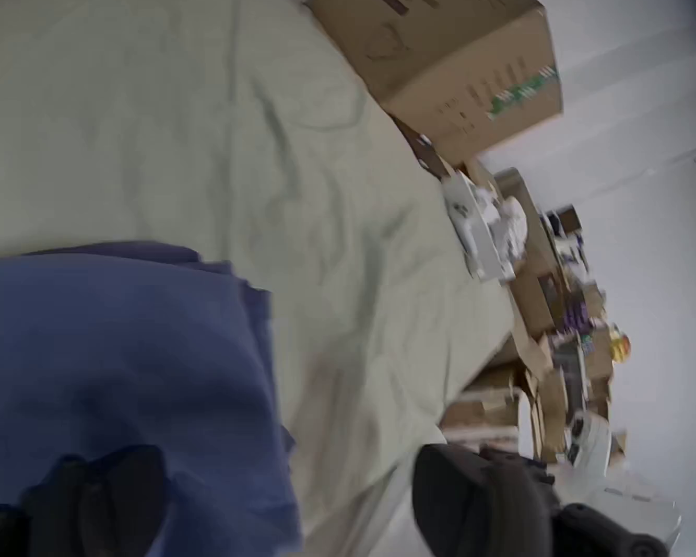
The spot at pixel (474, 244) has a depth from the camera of 26.5 inches.
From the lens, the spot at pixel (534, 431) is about 39.5 inches away.
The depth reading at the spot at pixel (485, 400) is 40.8 inches.
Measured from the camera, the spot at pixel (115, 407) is 3.8 inches away.
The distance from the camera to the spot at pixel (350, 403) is 9.0 inches.
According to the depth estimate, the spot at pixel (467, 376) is 17.5 inches from the camera.
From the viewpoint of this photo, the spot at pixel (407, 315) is 13.6 inches away.
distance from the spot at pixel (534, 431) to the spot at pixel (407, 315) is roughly 45.0 inches
